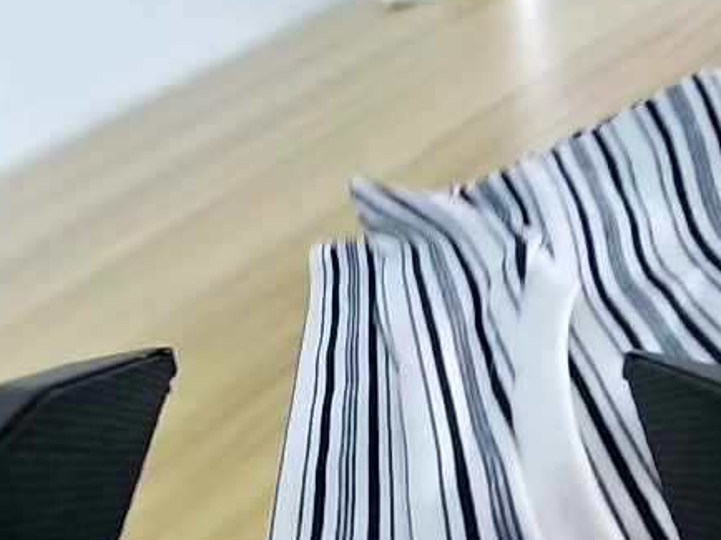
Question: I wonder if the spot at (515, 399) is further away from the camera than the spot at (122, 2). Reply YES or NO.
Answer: NO

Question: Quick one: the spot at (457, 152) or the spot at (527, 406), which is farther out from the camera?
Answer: spot at (457, 152)

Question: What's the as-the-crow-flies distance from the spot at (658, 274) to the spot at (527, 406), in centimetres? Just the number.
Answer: 7.9

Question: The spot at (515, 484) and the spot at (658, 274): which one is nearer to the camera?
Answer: spot at (515, 484)

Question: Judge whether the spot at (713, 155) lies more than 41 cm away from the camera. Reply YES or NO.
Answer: NO

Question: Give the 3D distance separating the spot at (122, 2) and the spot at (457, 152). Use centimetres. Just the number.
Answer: 48.7

